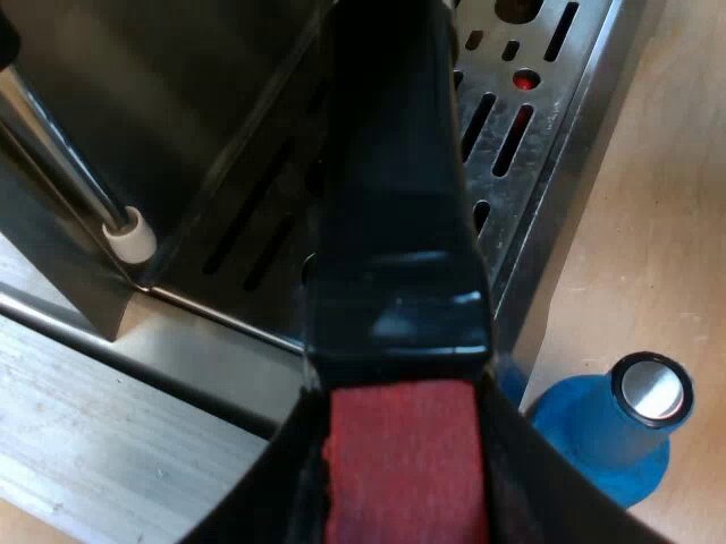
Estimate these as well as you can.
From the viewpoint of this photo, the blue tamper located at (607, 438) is 21.9 cm away.
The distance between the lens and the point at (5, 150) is 16.8 cm.
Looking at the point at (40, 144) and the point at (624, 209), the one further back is the point at (624, 209).
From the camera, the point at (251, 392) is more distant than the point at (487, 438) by 12.6 cm.
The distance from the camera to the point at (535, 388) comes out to 27.5 cm.
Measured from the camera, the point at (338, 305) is 9.1 cm away.
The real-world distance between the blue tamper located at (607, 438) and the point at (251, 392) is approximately 11.5 cm.
